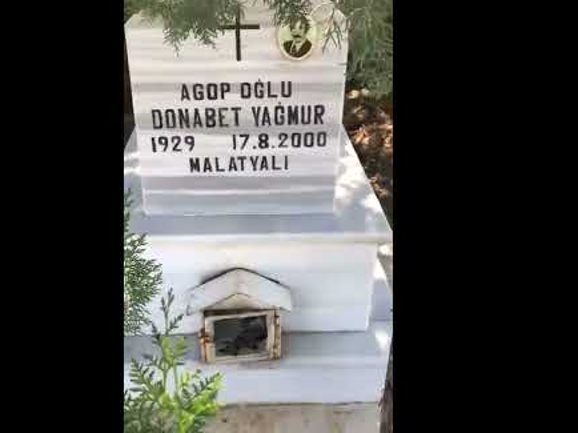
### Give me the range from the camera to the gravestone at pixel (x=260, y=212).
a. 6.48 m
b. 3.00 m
b

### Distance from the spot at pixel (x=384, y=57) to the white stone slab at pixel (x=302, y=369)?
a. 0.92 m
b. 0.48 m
a

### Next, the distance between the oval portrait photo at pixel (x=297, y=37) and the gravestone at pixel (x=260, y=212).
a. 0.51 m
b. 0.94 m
a

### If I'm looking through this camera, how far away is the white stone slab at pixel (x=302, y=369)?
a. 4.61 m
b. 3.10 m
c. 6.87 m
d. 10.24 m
b

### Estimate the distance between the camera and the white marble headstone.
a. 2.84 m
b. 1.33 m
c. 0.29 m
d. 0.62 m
a

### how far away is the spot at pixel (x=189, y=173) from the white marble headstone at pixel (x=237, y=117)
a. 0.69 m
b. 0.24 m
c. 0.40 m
b

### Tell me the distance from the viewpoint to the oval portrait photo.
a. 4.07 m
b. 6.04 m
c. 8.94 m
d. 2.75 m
d

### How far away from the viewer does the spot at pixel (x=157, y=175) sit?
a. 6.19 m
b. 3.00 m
b

